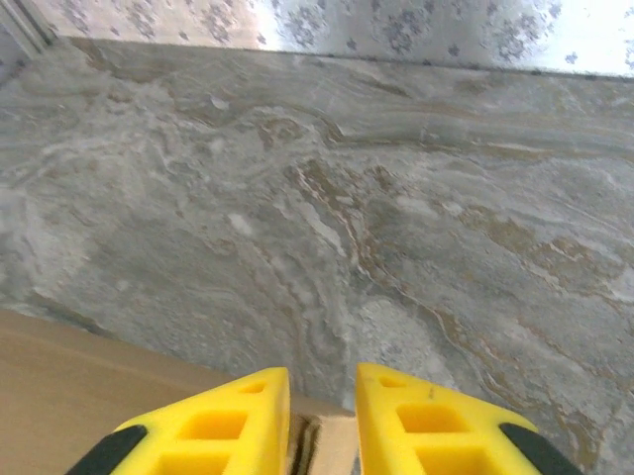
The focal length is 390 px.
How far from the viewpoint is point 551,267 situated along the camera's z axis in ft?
0.957

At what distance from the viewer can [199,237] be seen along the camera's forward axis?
351mm

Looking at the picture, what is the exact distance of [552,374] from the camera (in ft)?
0.830

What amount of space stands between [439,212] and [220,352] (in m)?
0.212

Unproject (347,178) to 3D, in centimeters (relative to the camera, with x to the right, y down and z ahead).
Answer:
(2.7, -5.6, 36.4)

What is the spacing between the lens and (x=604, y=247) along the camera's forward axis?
0.967 ft

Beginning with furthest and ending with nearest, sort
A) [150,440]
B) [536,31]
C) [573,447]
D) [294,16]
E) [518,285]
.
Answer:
[294,16] > [536,31] > [518,285] > [573,447] > [150,440]

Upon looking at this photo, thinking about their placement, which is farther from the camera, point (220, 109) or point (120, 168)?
point (220, 109)

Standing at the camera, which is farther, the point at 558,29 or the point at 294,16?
the point at 294,16

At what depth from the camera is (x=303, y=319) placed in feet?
0.973

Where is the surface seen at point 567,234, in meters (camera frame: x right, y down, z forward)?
(0.198, -0.003, 0.305)

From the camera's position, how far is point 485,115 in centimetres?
38.5

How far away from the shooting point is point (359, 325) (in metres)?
0.288

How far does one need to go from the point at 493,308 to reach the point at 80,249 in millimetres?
363

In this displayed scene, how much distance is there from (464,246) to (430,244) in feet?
0.087

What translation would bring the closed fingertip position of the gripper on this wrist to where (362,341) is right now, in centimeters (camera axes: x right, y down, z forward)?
(3.1, 4.0, 18.8)

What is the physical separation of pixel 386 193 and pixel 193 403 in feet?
0.979

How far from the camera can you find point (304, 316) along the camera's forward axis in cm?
29.7

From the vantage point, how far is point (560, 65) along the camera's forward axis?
40.1 cm

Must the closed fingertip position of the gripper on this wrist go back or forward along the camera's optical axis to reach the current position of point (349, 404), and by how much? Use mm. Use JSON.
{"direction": "forward", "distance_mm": 167}

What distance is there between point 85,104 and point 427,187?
0.434 meters

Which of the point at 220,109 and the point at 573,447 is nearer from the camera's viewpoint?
the point at 573,447

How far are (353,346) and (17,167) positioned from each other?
0.431 metres

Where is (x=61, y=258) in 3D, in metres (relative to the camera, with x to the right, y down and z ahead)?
(-0.240, 0.019, 0.358)

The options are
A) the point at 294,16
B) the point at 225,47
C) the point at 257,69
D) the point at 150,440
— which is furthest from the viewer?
the point at 225,47

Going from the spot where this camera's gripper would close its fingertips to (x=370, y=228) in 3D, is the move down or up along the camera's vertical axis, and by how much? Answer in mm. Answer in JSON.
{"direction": "up", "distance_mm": 44}

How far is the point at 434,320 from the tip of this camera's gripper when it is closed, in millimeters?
209
